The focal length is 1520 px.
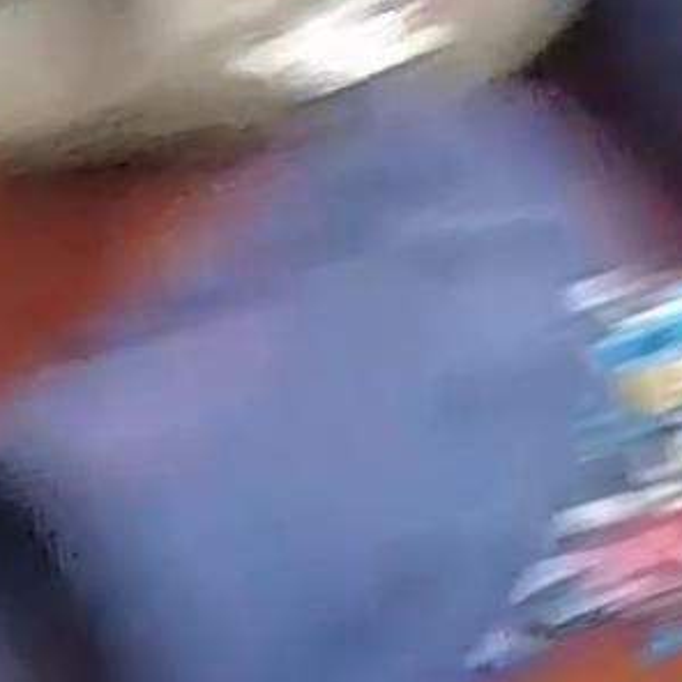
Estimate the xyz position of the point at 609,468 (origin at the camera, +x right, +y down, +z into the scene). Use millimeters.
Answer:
(93, 45, 541)

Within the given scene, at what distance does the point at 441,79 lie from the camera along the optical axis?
612mm

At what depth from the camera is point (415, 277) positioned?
341 millimetres

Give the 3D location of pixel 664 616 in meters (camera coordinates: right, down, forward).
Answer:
(0.104, 0.089, 0.505)

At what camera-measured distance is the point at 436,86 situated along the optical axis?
2.007ft

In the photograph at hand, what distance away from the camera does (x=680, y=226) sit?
0.642 metres

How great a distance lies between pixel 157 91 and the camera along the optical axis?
0.592 metres

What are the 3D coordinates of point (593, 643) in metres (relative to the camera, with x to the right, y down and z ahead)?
(0.080, 0.097, 0.497)

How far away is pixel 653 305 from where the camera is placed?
58.8 centimetres

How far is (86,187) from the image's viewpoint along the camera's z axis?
59.2 centimetres

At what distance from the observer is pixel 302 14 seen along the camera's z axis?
0.598 m

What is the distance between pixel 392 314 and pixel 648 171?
0.344 metres

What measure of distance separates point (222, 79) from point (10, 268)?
0.111 m

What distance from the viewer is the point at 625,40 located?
0.643 metres
